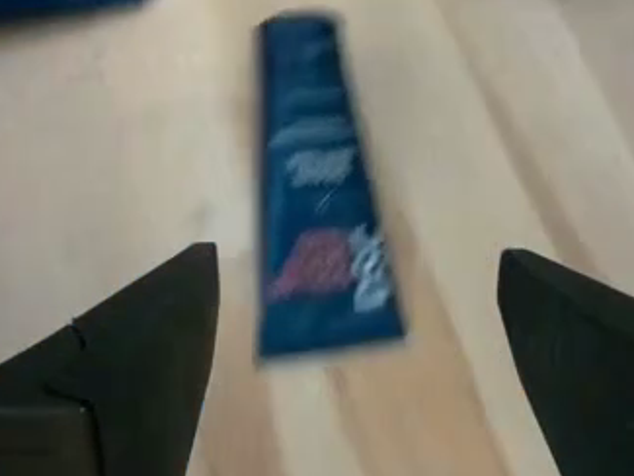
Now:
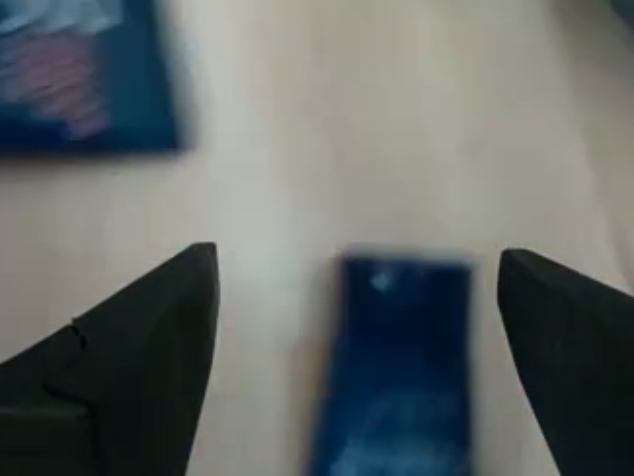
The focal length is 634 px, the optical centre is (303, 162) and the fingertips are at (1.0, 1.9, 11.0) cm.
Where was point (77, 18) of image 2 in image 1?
out of view
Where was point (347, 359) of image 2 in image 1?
[271, 95]
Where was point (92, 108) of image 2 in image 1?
out of view
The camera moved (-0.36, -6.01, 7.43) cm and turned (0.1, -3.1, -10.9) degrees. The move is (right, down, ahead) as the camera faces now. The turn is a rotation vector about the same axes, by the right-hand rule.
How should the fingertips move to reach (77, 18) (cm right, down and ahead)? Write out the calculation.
Match in image 1: out of view, so can't triangulate
Depth ≈ 13.9 cm
Right of the camera = (x − centre x) × depth ÷ focal length = (77 − 303) × 13.9 ÷ 634 = -5.0 cm
Down from the camera = (y − centre y) × depth ÷ focal length = (18 − 162) × 13.9 ÷ 634 = -3.2 cm
Offset = (right, down, depth) − fingertips = (-5.0, -3.2, 13.9) − (1.0, 1.9, 11.0) = (-6.0, -5.1, 2.9) cm
If I closed now, would that point be between the fingertips? no
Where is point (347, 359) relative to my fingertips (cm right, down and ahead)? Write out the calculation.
Match in image 1: (271, 95)
Lens distortion: small
Without the rotation = (271, 95) rotated by (-0.1, 3.1, 10.9) degrees = (318, 95)
Shift in y = 95 − 359 = -264 px
Pixels from centre = 95 − 162 = -67 px
Depth = (focal length × move down − pixels from centre × move ahead) ÷ shift = (634 × (-6.01) − (-67) × 7.43) ÷ (-264) = (-3810.34 − (-497.81)) ÷ (-264) = -3312.53 ÷ (-264) = 12.5 cm
Right of the camera = (x − centre x) × depth ÷ focal length = (347 − 303) × 12.5 ÷ 634 = 0.9 cm
Down from the camera = (y − centre y) × depth ÷ focal length = (359 − 162) × 12.5 ÷ 634 = 3.9 cm
Offset = (right, down, depth) − fingertips = (0.9, 3.9, 12.5) − (1.0, 1.9, 11.0) = (-0.1, 2.0, 1.5) cm
If I closed now, would that point be between the fingertips? no
